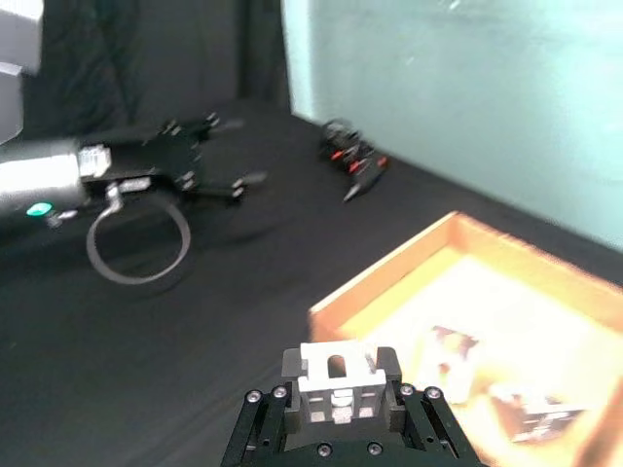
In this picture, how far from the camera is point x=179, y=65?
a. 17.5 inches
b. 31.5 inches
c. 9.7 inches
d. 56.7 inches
b.
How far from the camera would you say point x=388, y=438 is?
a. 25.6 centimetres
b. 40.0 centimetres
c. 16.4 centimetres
a.
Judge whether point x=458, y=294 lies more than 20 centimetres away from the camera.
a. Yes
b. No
a.
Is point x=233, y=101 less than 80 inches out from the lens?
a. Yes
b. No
a.
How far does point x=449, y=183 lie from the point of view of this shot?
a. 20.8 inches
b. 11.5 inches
a.
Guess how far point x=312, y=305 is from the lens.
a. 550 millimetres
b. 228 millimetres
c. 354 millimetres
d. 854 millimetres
c.
